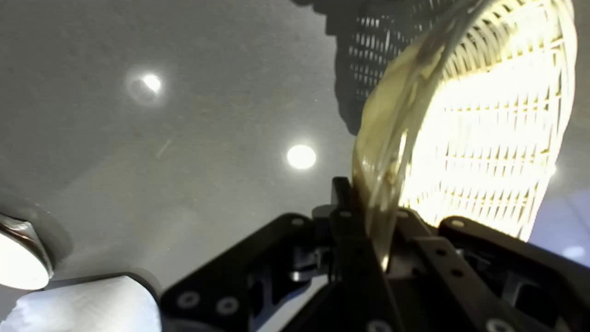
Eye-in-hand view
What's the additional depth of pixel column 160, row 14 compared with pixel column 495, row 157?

10.5 cm

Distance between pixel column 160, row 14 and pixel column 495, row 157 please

29.8 cm

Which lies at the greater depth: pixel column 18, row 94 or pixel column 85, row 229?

pixel column 85, row 229

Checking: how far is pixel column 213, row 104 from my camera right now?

36.5 cm

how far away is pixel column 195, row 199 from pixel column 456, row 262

41.8 cm

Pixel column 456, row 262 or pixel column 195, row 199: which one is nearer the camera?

pixel column 456, row 262

